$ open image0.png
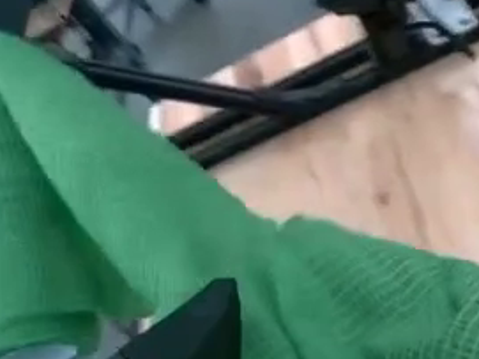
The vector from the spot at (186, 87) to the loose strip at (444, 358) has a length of 580 mm.
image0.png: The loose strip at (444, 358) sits 92 mm from the camera.
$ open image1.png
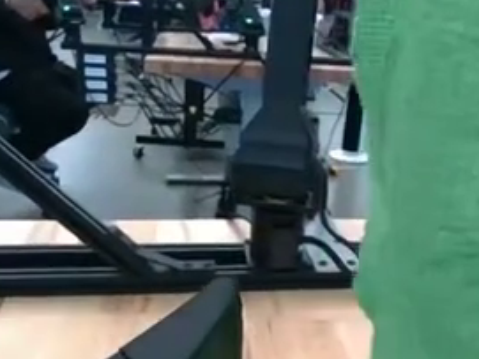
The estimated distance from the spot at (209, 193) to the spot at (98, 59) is 1166 mm.
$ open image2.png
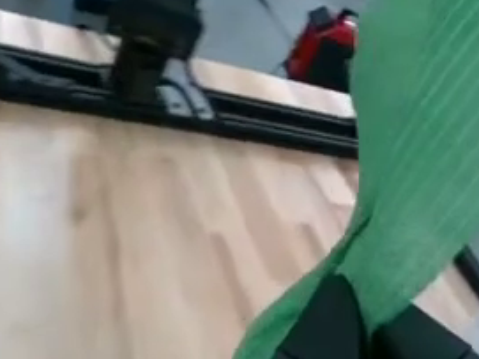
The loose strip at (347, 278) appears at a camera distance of 99 mm.
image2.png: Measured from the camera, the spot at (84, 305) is 431 mm away.
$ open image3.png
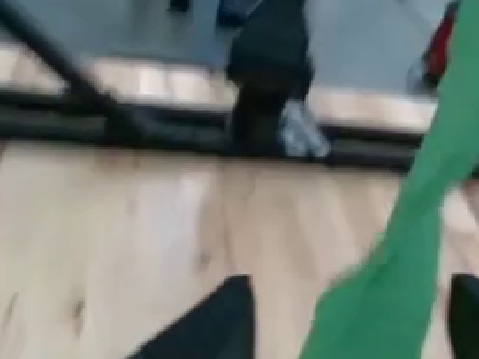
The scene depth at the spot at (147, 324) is 475 mm.
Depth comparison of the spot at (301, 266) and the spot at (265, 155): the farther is the spot at (265, 155).
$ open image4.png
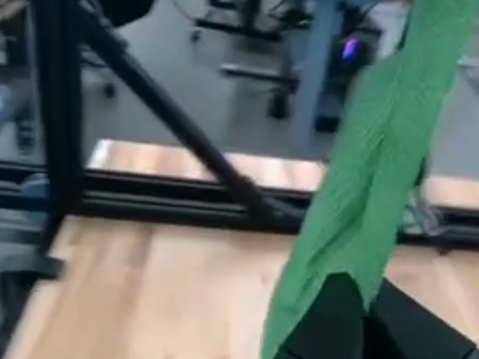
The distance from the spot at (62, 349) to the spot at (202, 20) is 3299 mm.
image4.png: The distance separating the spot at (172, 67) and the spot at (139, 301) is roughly 2805 mm.
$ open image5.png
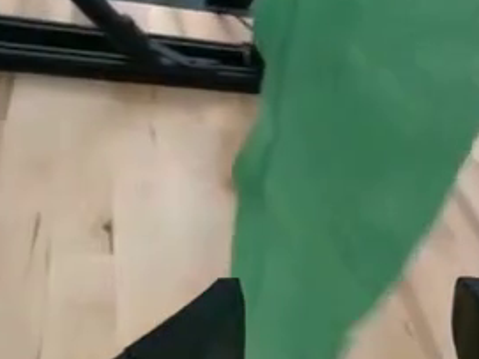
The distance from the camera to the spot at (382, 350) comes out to 405 mm.
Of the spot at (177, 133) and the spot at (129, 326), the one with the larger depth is the spot at (177, 133).
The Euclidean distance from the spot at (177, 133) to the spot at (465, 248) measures 293 mm.
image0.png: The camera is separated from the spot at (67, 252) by 160 mm.
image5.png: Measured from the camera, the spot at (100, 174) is 495 mm away.
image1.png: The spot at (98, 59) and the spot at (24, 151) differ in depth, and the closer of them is the spot at (98, 59).
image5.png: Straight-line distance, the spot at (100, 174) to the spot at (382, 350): 272 mm.
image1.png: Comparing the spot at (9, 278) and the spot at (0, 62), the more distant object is the spot at (0, 62).
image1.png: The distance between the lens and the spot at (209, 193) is 3104 mm.
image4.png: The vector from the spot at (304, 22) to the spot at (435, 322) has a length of 2400 mm.
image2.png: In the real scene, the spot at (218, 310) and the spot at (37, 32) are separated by 424 mm, point to point.
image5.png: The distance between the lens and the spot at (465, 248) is 508 mm.
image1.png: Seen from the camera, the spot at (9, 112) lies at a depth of 2480 mm.
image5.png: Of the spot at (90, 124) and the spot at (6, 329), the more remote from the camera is the spot at (90, 124).
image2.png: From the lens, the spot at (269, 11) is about 3562 mm away.
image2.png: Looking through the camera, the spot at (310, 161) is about 725 mm away.
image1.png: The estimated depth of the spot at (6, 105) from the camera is 2471 mm.
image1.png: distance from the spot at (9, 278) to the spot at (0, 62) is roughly 2080 mm
